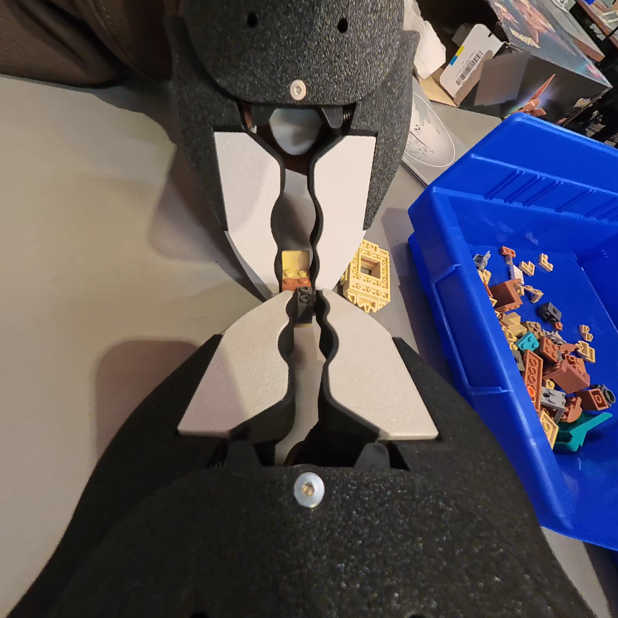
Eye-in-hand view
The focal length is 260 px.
When the grey table at pixel 83,217 and point 399,449 are compared by camera distance, the farther is the grey table at pixel 83,217.
The distance between the lens and the tan square frame build at pixel 368,277 is 18.3 centimetres.
Measured point to point, the grey table at pixel 83,217 and the tan square frame build at pixel 368,277 are 17.5 centimetres apart.
The direct distance between point 487,359 and point 544,445 works out to 4.7 centimetres.
The range from the camera to point 238,72 is 9.2 centimetres.
As the crow flies, point 440,334 to point 399,449 is 15.6 centimetres.
Measured from the camera, point 440,334 is 19.5 centimetres away.
